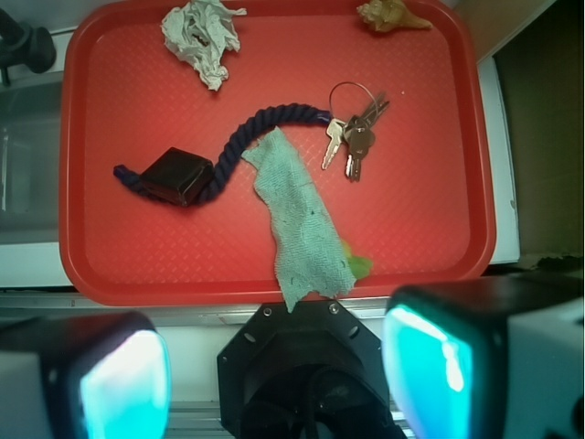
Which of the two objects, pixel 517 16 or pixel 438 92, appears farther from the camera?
pixel 438 92

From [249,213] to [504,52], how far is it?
1.050 ft

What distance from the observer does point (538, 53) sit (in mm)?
249

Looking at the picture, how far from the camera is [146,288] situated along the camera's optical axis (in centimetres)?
27.5

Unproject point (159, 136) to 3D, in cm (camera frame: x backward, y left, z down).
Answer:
(-28.8, 11.4, -8.4)

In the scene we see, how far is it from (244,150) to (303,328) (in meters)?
0.172

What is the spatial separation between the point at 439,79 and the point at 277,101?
0.171 metres

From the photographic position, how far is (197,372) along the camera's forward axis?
10.93 inches

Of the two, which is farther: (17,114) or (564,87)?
(17,114)

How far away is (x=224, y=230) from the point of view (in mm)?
284

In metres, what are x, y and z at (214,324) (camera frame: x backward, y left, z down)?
(-0.281, 0.059, 0.094)

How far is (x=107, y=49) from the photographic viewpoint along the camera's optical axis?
0.293 metres

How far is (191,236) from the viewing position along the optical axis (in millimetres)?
282

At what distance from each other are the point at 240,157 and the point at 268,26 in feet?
0.466

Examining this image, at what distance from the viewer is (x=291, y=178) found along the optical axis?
264 millimetres

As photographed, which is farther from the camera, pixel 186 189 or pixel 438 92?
pixel 438 92

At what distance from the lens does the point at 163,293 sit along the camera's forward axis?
0.271 metres

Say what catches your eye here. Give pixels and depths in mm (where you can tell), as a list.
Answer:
- navy rope (265, 128)
- teal cloth (303, 225): 248 mm
- tan shell (391, 16): 279 mm
- small black box (178, 175): 248 mm
- white paper (202, 37): 286 mm
- red tray (430, 219): 291 mm
